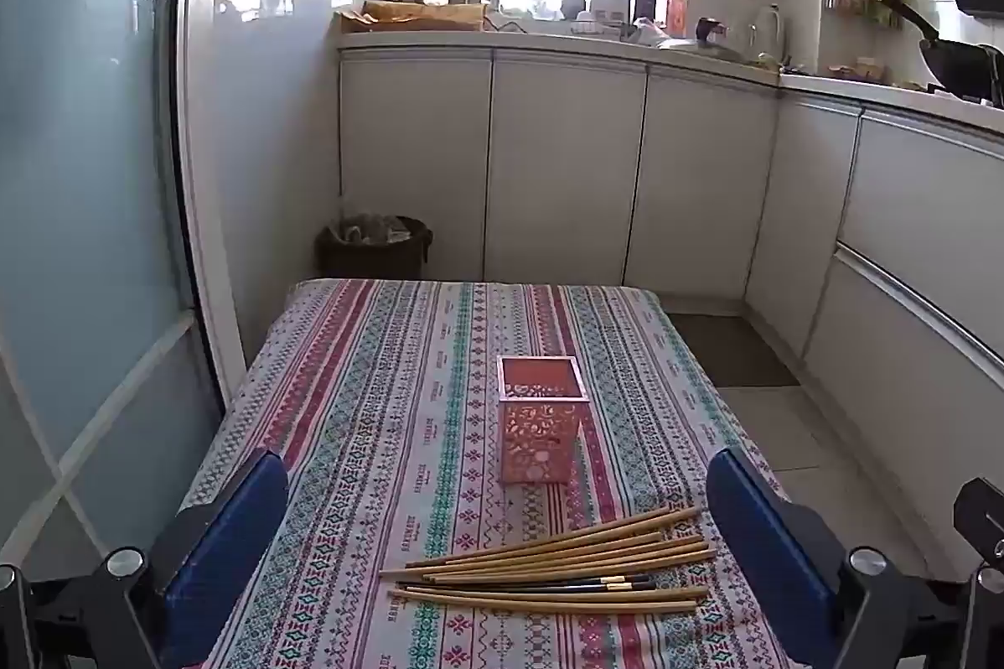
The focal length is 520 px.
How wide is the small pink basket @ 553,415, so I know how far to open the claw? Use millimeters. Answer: In reality, the small pink basket @ 553,415 is 72 millimeters wide.
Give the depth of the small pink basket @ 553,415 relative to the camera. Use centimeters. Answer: The estimated depth of the small pink basket @ 553,415 from the camera is 45.3 centimeters.
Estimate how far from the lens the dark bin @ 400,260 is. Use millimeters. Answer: Measured from the camera, the dark bin @ 400,260 is 1193 millimeters away.
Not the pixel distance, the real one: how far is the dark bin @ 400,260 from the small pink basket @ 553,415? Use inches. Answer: The distance of the dark bin @ 400,260 from the small pink basket @ 553,415 is about 32.3 inches.
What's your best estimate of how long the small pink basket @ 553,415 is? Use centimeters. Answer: Measured along its longest side, the small pink basket @ 553,415 is about 12.6 centimeters.
